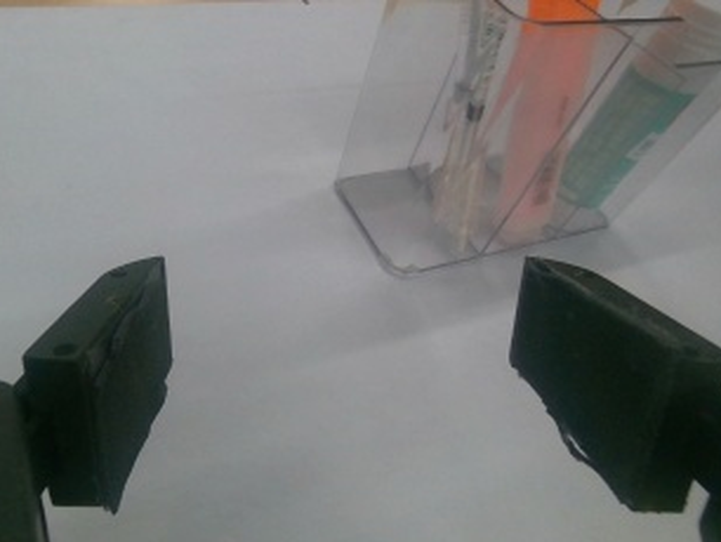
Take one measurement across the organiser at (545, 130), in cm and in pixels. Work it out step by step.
Actual size: about 13.3 cm
Opposite edges: (349, 136), (691, 136)
Apparent size = 691 - 349 = 342 px
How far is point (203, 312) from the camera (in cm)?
17.8
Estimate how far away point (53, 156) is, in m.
0.21
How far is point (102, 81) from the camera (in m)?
0.26
